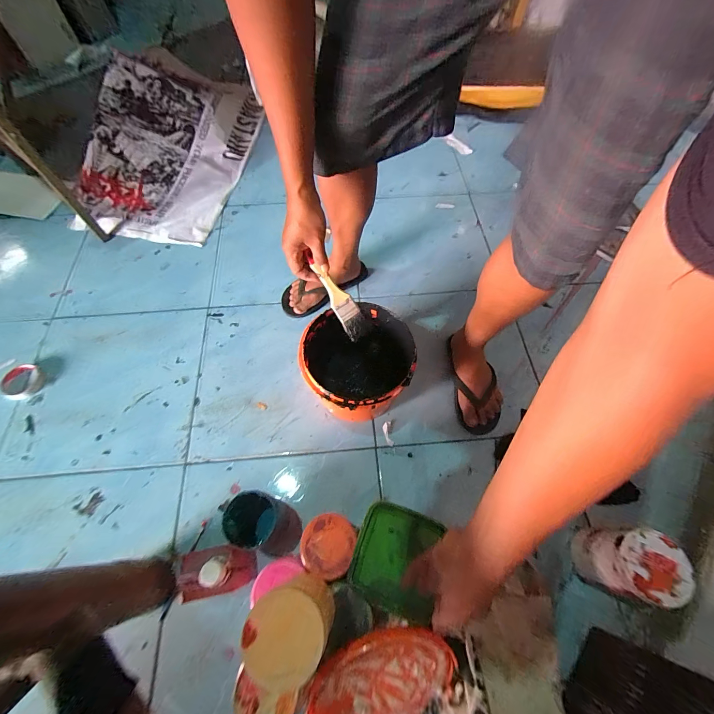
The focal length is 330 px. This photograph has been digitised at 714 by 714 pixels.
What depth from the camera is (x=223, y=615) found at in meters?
0.57

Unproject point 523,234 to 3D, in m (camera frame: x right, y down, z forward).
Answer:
(0.197, -0.145, 0.388)

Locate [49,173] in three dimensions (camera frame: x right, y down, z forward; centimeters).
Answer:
(-70.5, -42.1, 75.6)

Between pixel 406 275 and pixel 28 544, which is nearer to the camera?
pixel 28 544

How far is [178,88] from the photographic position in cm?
105.7

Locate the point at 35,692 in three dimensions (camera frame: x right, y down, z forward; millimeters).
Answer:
(-411, 428, 421)

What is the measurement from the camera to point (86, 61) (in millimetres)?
1285

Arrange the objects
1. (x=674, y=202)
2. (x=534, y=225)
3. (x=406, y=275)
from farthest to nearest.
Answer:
(x=406, y=275)
(x=534, y=225)
(x=674, y=202)

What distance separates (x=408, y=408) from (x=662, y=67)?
1.985ft

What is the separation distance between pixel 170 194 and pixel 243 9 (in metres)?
0.89

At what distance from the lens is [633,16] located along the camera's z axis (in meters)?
0.26

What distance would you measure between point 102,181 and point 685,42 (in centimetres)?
127.6

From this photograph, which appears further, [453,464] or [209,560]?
[453,464]

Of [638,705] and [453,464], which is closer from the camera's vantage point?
[638,705]

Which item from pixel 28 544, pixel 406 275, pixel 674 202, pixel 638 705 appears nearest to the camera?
pixel 674 202

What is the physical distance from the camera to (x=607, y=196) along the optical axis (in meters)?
0.31

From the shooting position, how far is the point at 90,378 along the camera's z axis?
2.508 ft

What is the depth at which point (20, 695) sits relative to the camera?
0.41 metres

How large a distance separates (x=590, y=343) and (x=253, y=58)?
414mm

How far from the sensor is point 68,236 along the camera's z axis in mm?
936

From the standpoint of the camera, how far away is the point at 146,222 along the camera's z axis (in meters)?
0.98

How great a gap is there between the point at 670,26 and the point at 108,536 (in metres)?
1.00

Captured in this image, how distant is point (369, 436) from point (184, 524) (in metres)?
0.40
